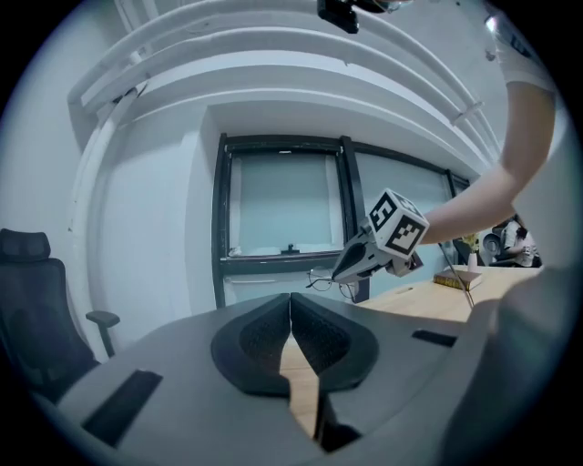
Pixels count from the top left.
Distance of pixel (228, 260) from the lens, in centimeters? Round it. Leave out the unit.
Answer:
74
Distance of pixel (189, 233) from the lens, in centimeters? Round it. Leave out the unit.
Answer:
50
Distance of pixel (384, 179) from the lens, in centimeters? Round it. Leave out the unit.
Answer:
101
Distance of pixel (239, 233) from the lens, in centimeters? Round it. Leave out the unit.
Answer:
84
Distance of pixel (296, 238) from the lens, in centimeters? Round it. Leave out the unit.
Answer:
88
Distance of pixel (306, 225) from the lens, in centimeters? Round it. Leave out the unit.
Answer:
90
